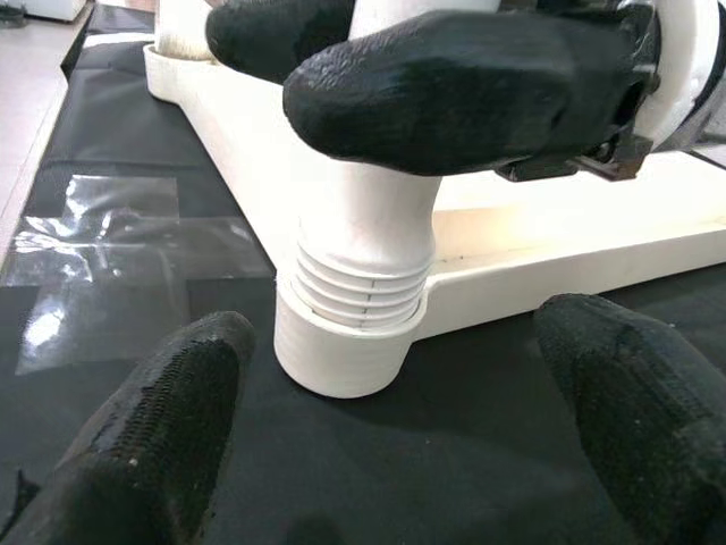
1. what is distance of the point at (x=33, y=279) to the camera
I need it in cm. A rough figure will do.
In camera coordinates, the point at (x=33, y=279) has a depth of 21 cm.
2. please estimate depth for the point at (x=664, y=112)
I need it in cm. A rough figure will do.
In this image, the depth of the point at (x=664, y=112) is roughly 11 cm.
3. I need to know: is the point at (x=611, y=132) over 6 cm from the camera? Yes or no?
yes
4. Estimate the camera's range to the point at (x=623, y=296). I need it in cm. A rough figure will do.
Along the camera's viewing axis, the point at (x=623, y=296) is 30 cm out.
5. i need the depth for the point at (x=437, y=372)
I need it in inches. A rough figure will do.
The distance between the lens and the point at (x=437, y=372) is 9 in.
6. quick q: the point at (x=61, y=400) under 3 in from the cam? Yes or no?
no
